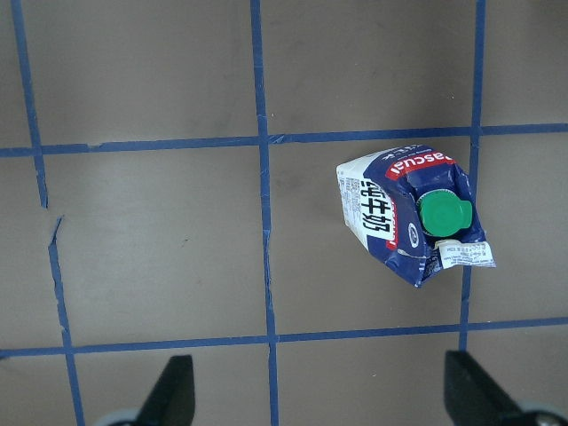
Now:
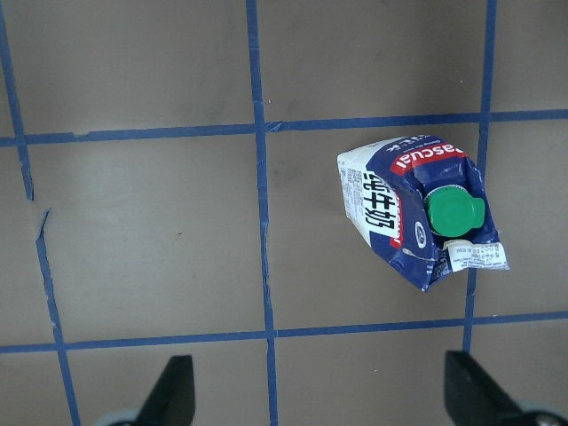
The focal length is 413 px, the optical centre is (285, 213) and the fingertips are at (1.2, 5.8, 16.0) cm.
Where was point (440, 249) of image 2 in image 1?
[432, 249]
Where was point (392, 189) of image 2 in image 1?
[387, 194]
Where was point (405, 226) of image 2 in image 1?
[399, 228]
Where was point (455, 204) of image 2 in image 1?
[445, 206]
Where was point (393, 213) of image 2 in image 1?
[388, 217]
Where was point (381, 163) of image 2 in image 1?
[377, 171]
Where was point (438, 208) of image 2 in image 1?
[429, 211]
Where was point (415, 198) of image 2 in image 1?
[408, 201]
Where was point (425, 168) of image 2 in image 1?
[417, 173]
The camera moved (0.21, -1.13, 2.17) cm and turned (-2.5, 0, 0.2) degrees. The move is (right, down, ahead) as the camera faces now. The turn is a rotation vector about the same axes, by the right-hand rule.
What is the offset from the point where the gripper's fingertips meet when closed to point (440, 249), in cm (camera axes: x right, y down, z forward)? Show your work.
In image 1: (432, 249)
Lens distortion: small
With the camera's turn undone = (432, 249) rotated by (2.5, 0, -0.2) degrees = (432, 230)
Disparity in y = 230 - 249 = -19 px
Pixels from centre = 230 - 213 = 17 px
Depth = (focal length · move down - pixels from centre · move ahead) / disparity = (413 · (-1.13) - 17 · 2.17) / (-19) = (-466.69 - 36.89) / (-19) = -503.58 / (-19) = 26.5 cm
Right of the camera = (x - centre x) · depth / focal length = (440 - 285) · 26.5 / 413 = 9.9 cm
Down from the camera = (y - centre y) · depth / focal length = (249 - 213) · 26.5 / 413 = 2.3 cm
From the fingertips = (right, down, depth) - fingertips = (9.9, 2.3, 26.5) - (1.2, 5.8, 16.0) = (8.7, -3.5, 10.5) cm
Between the fingers? no
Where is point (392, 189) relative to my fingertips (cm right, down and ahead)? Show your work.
In image 1: (387, 194)
Lens distortion: small
With the camera's turn undone = (387, 194) rotated by (2.5, 0, -0.2) degrees = (387, 176)
Disparity in y = 176 - 189 = -13 px
Pixels from centre = 176 - 213 = -37 px
Depth = (focal length · move down - pixels from centre · move ahead) / disparity = (413 · (-1.13) - (-37) · 2.17) / (-13) = (-466.69 - (-80.29)) / (-13) = -386.4 / (-13) = 29.7 cm
Right of the camera = (x - centre x) · depth / focal length = (392 - 285) · 29.7 / 413 = 7.7 cm
Down from the camera = (y - centre y) · depth / focal length = (189 - 213) · 29.7 / 413 = -1.7 cm
From the fingertips = (right, down, depth) - fingertips = (7.7, -1.7, 29.7) - (1.2, 5.8, 16.0) = (6.5, -7.5, 13.7) cm
Between the fingers? no
